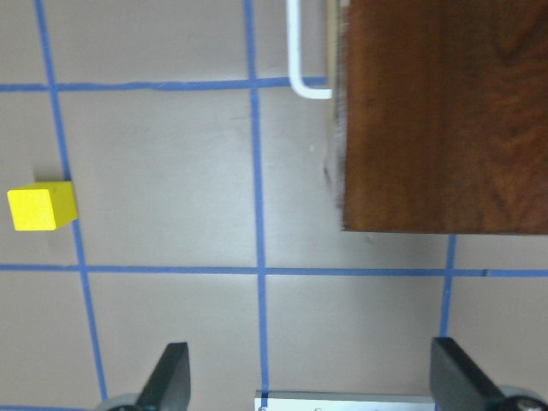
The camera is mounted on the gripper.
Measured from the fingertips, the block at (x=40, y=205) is 41.9 cm away.
